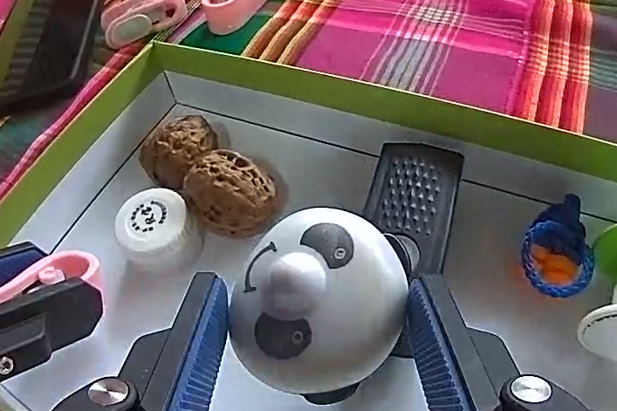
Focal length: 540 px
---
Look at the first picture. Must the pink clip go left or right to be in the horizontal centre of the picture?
Right

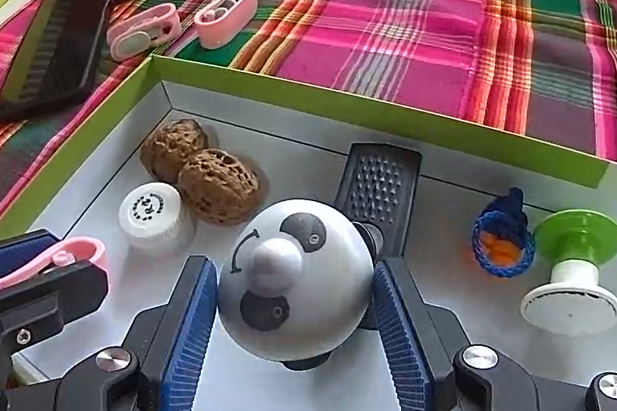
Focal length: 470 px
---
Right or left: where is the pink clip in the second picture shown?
Left

